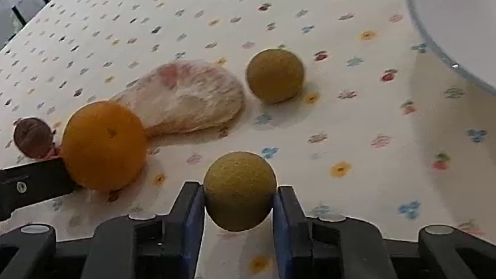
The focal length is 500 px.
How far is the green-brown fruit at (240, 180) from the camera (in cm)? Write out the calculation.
Physical size ≈ 2.2 cm
Edge pixels: (240, 152), (240, 231)
Apparent size = 231 - 152 = 79 px
Depth = focal length × physical size / apparent size = 500 × 2.2 / 79 = 13.9 cm
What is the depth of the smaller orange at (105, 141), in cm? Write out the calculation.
Physical size ≈ 4.2 cm
Edge pixels: (93, 189), (115, 102)
Apparent size = √((115 - 93)² + (189 - 102)²) = 90 px
Depth = focal length × physical size / apparent size = 500 × 4.2 / 90 = 23.3 cm
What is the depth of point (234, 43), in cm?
29.5
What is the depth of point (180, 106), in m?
0.241
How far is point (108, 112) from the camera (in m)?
0.224
